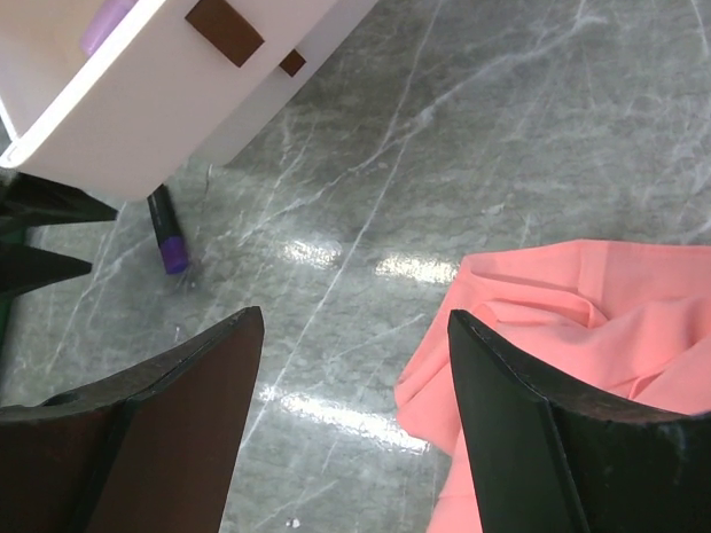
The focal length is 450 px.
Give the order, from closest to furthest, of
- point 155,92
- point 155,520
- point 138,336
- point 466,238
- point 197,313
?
point 155,520 < point 155,92 < point 466,238 < point 197,313 < point 138,336

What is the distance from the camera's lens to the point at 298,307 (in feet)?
1.346

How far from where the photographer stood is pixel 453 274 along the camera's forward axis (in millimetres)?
354

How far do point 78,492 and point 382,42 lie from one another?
1.399 ft

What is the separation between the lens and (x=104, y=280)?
1.731 feet

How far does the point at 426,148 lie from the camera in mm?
378

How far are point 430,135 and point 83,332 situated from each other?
17.80 inches

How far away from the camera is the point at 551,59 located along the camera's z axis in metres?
0.344

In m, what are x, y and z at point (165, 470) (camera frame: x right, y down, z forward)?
(-0.035, 0.037, 0.083)

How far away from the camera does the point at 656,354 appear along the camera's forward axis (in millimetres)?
257

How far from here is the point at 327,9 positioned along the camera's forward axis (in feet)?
0.839

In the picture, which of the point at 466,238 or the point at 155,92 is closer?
the point at 155,92

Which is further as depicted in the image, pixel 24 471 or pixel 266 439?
pixel 266 439

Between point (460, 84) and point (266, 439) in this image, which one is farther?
point (266, 439)

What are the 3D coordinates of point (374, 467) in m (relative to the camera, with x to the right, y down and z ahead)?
(0.015, 0.160, 0.360)

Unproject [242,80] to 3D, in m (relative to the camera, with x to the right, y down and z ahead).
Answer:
(-0.066, -0.108, 0.262)

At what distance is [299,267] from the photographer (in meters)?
0.416

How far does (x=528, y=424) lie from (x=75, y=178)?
10.71 inches

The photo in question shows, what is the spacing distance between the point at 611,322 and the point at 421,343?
13.7 centimetres

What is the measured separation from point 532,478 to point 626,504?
22mm

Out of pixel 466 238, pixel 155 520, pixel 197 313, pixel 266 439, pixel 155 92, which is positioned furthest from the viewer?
pixel 197 313

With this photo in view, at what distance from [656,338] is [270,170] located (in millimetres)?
350

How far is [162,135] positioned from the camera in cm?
26.3
